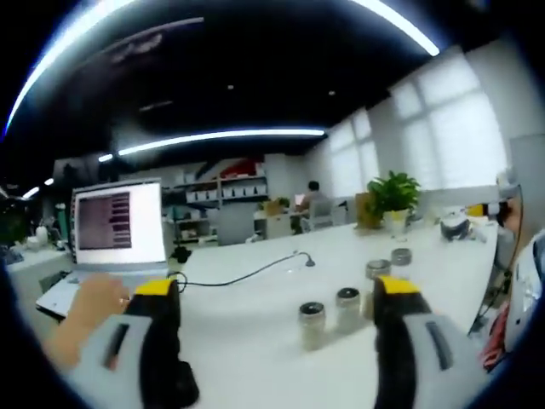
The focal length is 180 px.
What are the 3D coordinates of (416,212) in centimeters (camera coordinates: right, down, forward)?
(107.1, 7.7, 106.4)

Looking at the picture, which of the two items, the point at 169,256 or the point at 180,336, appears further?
the point at 169,256

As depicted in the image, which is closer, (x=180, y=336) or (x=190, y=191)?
(x=180, y=336)

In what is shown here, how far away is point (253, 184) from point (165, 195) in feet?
8.736

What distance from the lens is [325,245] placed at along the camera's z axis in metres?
0.929

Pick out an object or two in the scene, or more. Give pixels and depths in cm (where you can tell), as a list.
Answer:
- white table (255, 341): 27.1 cm
- open laptop (119, 223)
- black cable (249, 273)

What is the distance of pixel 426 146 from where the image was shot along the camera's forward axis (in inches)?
70.19

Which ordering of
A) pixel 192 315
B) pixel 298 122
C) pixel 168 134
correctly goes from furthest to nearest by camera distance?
pixel 298 122 → pixel 168 134 → pixel 192 315

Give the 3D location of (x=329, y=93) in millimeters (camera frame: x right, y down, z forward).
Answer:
(857, -1797, 2444)

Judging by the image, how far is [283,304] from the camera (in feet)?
1.342

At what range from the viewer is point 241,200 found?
5204mm

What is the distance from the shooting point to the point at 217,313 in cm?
37.3

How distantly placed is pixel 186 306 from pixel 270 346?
0.290 metres

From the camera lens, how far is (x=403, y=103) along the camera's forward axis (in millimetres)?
1972

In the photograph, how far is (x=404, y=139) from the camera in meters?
2.168

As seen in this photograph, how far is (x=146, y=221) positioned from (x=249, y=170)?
5163mm

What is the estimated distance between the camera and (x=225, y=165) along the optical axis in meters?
5.257

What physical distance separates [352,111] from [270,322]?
4.037 m
